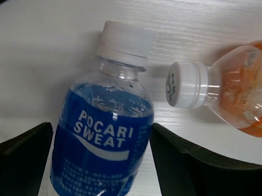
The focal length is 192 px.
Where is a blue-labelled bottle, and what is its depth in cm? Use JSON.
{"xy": [105, 162], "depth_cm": 10.8}
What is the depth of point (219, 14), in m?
0.137
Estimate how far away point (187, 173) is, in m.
0.079
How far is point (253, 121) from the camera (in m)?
0.112
